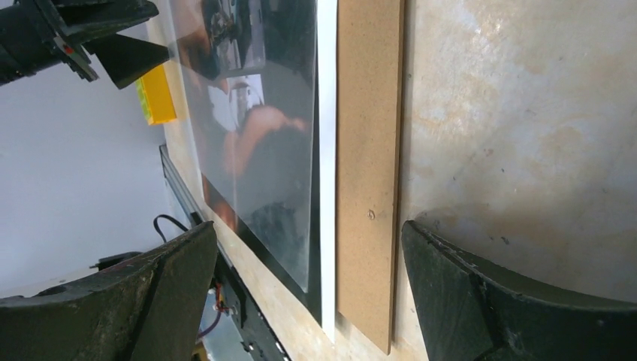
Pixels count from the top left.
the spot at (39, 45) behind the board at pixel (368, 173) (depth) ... 14.7 centimetres.
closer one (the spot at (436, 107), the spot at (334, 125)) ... The spot at (436, 107).
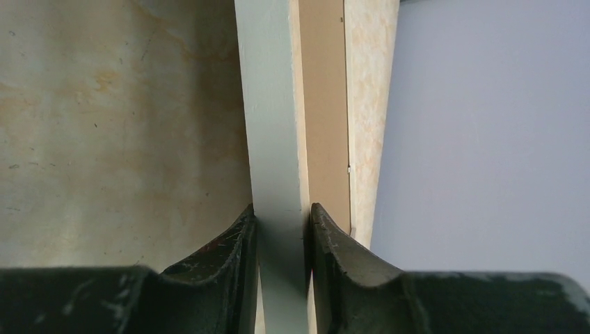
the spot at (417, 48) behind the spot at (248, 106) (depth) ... 57.6 centimetres.
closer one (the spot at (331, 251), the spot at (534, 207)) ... The spot at (331, 251).
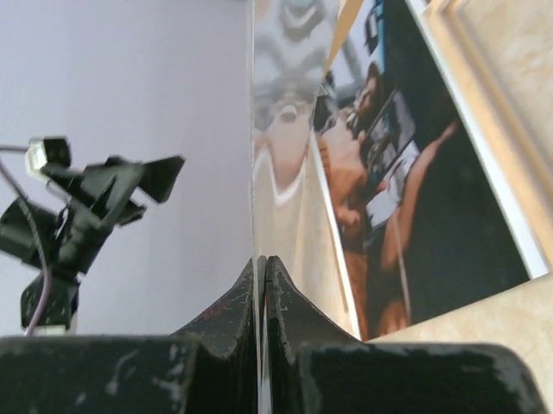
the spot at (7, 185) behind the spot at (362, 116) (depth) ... 26.9 centimetres.
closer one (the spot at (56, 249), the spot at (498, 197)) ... The spot at (498, 197).
